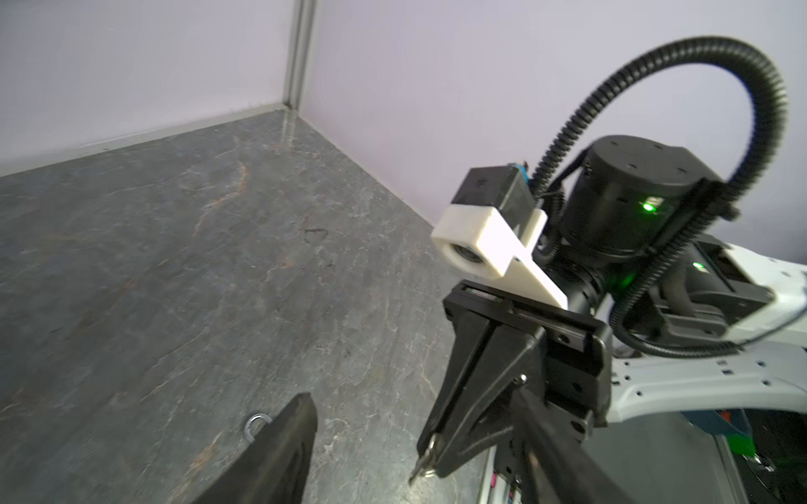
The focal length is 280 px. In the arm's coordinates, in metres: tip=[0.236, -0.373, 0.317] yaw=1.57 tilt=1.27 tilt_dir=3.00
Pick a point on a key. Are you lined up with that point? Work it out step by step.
Key: at (420, 462)
Going straight down, the gripper lands at: (287, 503)
Gap right in the image ≈ 0.036 m
Gap up in the image ≈ -0.002 m
Image right, in the arm's axes = (cos(yaw), sin(yaw)) = (cos(1.57), sin(1.57)) = (0.001, 1.000)
Image up, in the arm's axes = (-sin(yaw), cos(yaw)) = (-1.000, 0.001)
Move = gap right · image right + gap up · image up = 0.036 · (0.001, 1.000) + (-0.002) · (-1.000, 0.001) = (0.002, 0.036) m
Goal = tip + move = (0.236, -0.373) + (0.002, 0.036) = (0.238, -0.337) m
Length of the move = √(0.002² + 0.036²) = 0.036 m
Lined up (within 0.02 m)? 0.036 ≥ 0.02, so no
